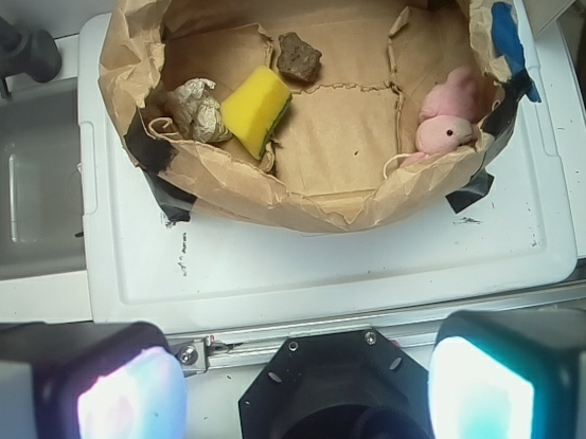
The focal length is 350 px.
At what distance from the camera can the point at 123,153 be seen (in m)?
0.30

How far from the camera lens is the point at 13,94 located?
0.33 m

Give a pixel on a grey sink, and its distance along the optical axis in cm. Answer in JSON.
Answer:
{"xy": [24, 201], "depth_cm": 37.2}

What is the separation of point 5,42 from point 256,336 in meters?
0.34

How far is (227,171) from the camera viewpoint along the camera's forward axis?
166 mm

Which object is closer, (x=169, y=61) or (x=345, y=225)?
(x=345, y=225)

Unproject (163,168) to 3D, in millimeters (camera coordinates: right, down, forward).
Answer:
(-65, -26, 175)

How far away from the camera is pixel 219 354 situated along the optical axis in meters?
0.28

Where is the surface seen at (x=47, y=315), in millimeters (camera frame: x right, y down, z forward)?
(-236, 93, 321)

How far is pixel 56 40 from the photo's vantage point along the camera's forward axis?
32.6 centimetres

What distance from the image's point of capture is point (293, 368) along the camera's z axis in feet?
0.85

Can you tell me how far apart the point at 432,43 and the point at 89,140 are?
1.017 ft

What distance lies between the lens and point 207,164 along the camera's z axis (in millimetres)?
165

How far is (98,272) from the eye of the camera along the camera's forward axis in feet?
0.94

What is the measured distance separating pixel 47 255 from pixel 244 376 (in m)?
0.26

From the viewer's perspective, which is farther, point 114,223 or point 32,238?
point 32,238

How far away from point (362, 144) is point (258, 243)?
11.8cm

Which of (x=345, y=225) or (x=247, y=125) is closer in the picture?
(x=345, y=225)
